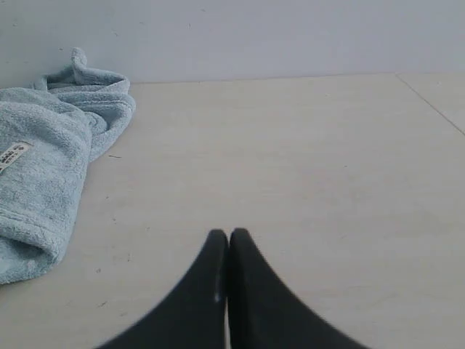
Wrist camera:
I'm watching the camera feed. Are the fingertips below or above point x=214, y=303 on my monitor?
In the picture, the fingertips are above point x=214, y=303.
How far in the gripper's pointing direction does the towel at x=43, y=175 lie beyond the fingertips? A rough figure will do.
It's 250 mm.
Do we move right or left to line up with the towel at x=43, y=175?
That's left.
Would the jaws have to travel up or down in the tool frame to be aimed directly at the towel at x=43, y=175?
It's down in the gripper's frame.
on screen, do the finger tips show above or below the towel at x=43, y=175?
In the picture, the finger tips are below the towel at x=43, y=175.
